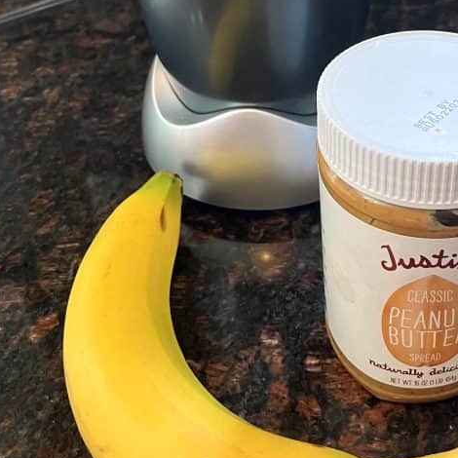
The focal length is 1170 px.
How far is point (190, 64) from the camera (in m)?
0.59
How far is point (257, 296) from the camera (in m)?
0.56
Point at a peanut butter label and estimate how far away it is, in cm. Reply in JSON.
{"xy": [417, 297], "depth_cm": 46.6}
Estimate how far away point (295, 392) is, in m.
0.51
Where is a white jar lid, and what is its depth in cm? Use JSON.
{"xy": [430, 119], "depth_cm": 45.8}
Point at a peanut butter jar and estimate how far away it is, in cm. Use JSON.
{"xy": [423, 206], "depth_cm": 44.6}
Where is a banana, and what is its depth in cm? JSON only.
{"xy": [212, 441], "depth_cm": 46.0}
